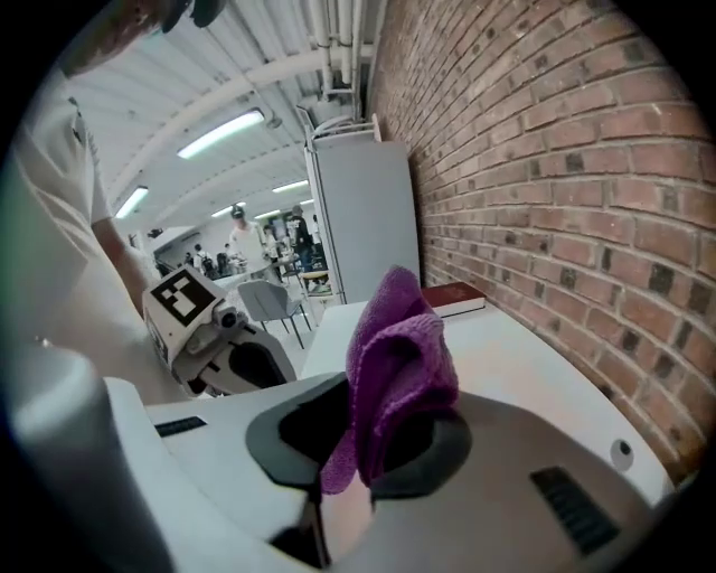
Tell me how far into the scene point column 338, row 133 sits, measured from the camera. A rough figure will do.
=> Maybe 124 centimetres.
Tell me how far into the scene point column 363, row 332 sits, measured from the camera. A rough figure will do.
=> Maybe 10 centimetres.
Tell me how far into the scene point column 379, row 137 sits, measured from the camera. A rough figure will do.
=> Maybe 121 centimetres.
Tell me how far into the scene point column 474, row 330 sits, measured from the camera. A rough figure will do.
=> Maybe 41 centimetres.
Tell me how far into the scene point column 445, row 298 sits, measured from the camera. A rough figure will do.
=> Maybe 53 centimetres.
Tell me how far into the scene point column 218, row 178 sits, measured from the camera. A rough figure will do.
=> Maybe 296 centimetres.
